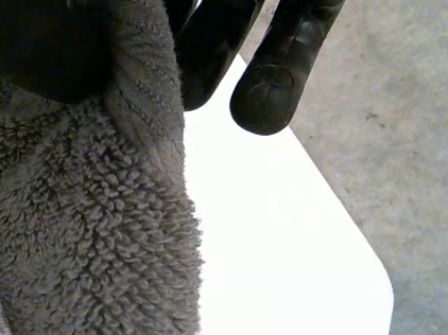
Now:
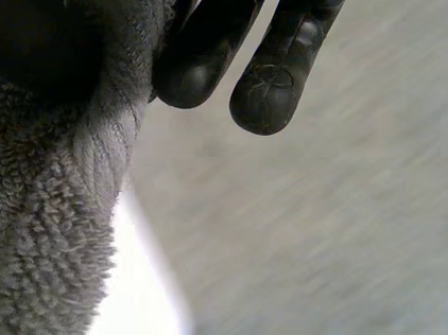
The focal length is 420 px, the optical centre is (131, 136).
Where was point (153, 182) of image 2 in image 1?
[338, 125]
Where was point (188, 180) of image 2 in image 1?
[382, 118]
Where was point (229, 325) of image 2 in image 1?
out of view
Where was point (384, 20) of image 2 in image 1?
out of view
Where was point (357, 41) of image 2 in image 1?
out of view
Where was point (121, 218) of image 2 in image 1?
[306, 167]
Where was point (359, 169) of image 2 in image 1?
out of view
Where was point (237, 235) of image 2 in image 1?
out of view
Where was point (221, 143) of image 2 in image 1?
[421, 70]
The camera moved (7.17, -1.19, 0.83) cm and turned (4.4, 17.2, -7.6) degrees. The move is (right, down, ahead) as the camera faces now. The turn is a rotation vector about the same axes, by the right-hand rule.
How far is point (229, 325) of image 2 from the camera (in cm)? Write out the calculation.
Match in image 1: out of view, so can't triangulate
Depth ≈ 65.7 cm
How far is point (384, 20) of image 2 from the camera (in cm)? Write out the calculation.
Match in image 1: out of view, so can't triangulate
Depth ≈ 51.1 cm
